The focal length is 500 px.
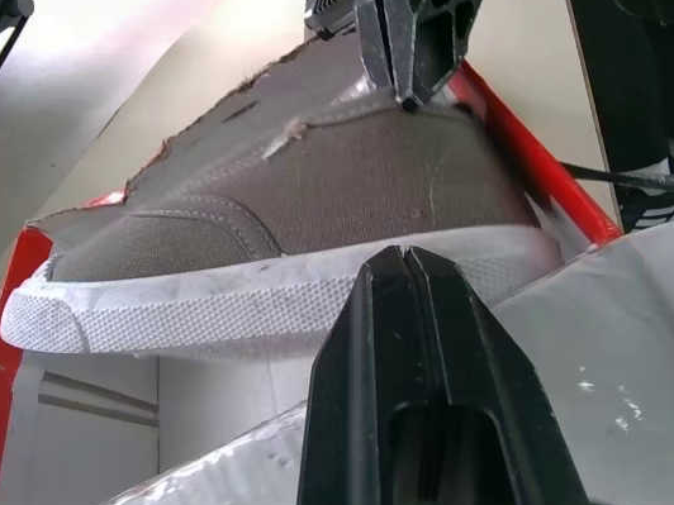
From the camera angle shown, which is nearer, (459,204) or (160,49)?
(459,204)

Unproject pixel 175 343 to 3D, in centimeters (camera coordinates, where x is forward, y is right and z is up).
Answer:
(12.5, -4.0, -2.2)

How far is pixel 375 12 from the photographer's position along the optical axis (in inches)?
4.25

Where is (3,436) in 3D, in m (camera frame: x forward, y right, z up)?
(0.163, -0.105, -0.058)

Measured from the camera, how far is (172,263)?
142 millimetres

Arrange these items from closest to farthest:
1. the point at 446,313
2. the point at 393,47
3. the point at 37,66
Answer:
the point at 446,313
the point at 393,47
the point at 37,66

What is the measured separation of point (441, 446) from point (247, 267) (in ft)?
0.238

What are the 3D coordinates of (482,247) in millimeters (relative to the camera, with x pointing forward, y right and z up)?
(107, 32, 1)

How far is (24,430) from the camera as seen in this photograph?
0.169 m

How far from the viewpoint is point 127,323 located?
0.127 meters

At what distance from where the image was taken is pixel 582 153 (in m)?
0.345

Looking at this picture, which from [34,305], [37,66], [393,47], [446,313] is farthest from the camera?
[37,66]

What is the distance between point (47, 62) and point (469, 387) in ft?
1.532

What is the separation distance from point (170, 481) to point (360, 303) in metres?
0.072

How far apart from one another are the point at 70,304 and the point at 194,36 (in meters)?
0.379

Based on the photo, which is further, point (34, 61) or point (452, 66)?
point (34, 61)

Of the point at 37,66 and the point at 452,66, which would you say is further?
the point at 37,66

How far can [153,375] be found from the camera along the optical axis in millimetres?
235

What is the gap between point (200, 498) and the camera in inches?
4.14

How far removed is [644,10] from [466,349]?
25.9cm

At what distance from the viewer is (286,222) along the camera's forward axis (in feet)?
0.426

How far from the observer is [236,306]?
117mm

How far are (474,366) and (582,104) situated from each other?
391 millimetres
